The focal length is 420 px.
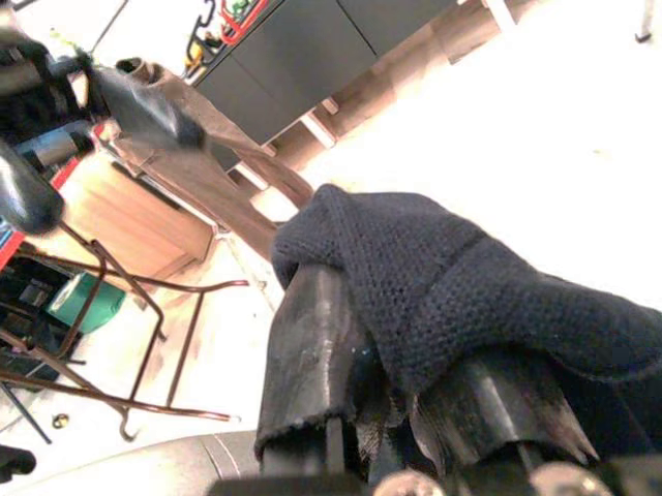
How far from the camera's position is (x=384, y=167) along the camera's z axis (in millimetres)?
1297

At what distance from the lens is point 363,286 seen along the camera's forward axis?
0.057 m

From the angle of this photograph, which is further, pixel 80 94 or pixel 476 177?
pixel 476 177

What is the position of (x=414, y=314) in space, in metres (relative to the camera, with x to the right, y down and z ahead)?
(0.011, 0.009, 0.054)

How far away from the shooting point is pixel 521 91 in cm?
108.1

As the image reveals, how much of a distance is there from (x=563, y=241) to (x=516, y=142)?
31.1cm

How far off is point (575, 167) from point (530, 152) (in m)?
0.118

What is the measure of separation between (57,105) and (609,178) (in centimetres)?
89.3

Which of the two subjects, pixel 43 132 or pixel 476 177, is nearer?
pixel 43 132

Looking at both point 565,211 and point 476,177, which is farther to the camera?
point 476,177

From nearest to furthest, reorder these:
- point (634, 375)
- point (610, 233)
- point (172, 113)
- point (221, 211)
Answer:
1. point (634, 375)
2. point (172, 113)
3. point (610, 233)
4. point (221, 211)

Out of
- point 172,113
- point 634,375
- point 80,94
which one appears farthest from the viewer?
point 80,94

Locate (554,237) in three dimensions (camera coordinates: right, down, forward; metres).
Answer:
(0.429, -0.009, 0.804)

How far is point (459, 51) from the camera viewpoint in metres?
1.390

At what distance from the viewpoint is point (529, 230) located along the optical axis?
846mm

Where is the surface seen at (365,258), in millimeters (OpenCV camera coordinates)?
(5, 2, 60)

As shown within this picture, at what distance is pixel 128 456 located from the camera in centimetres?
25.0

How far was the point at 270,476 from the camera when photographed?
55 mm

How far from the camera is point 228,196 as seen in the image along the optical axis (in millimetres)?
931

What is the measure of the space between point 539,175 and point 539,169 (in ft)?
0.047

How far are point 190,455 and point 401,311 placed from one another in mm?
259

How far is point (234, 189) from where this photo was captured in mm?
957

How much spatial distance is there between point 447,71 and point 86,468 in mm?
1417
